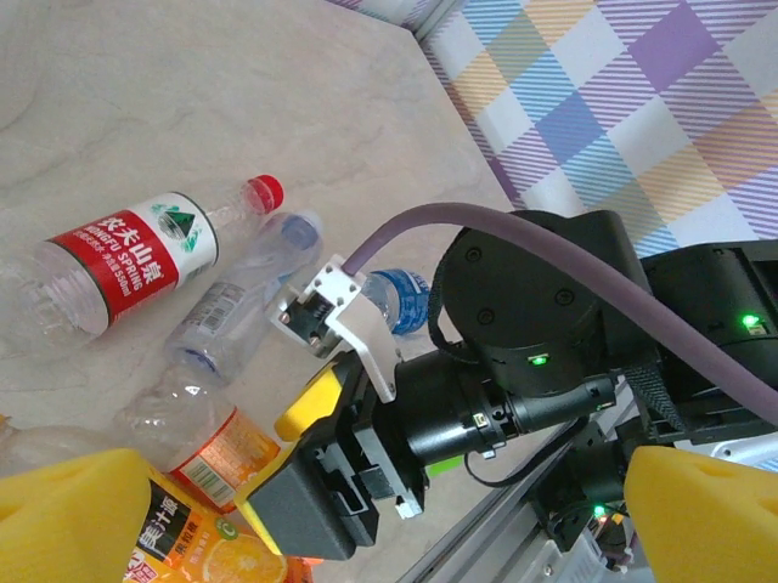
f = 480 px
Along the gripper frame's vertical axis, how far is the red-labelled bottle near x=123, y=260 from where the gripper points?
3.3 cm down

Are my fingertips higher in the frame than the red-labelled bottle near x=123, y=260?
no

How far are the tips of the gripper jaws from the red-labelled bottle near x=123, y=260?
24.8 cm

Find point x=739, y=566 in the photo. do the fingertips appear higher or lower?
higher

